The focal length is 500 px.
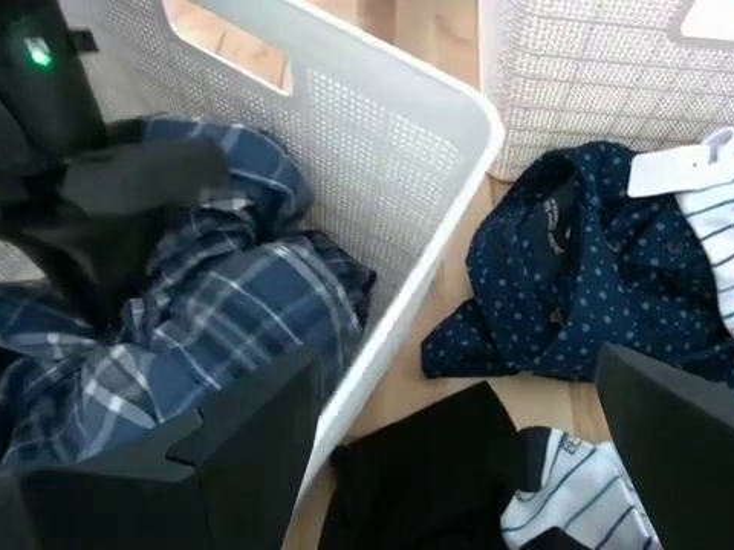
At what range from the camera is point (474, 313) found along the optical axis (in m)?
0.373

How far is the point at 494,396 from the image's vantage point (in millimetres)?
339

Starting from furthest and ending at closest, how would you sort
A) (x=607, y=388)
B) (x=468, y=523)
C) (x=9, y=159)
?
(x=468, y=523) → (x=9, y=159) → (x=607, y=388)

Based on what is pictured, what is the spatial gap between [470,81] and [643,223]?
26.5 centimetres

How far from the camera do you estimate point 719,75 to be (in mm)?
341

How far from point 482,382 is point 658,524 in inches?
10.61

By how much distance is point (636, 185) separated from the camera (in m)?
0.365

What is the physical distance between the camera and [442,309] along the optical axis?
15.93 inches

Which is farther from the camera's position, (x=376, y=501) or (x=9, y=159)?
(x=376, y=501)

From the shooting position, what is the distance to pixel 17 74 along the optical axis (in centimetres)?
20.5

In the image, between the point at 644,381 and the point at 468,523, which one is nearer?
the point at 644,381

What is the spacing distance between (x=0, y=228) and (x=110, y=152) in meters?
0.083

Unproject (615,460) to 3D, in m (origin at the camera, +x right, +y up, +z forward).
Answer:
(0.165, -0.123, 0.310)

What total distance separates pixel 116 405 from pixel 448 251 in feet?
0.956

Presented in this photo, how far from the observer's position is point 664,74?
1.129 ft

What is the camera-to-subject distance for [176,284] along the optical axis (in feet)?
0.777

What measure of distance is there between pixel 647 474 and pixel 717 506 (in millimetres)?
17

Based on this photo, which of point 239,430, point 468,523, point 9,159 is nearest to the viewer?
point 239,430

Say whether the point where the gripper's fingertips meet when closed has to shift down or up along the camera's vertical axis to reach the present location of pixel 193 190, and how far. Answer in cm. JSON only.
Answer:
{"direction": "up", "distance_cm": 5.4}

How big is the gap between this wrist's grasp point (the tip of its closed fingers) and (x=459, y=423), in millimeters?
244

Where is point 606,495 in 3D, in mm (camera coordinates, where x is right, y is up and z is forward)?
(154, -143, 302)

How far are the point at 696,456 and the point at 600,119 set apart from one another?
38.2cm

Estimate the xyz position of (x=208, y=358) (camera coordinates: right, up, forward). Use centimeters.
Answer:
(-6.6, -3.5, 21.6)

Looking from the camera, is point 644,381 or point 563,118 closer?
point 644,381

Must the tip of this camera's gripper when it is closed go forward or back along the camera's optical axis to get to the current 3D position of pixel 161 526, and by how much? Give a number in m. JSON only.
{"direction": "back", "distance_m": 0.054}

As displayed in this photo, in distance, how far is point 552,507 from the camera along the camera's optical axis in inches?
12.11

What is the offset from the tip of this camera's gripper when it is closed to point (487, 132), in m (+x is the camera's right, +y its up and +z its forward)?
(0.022, 0.071, 0.066)
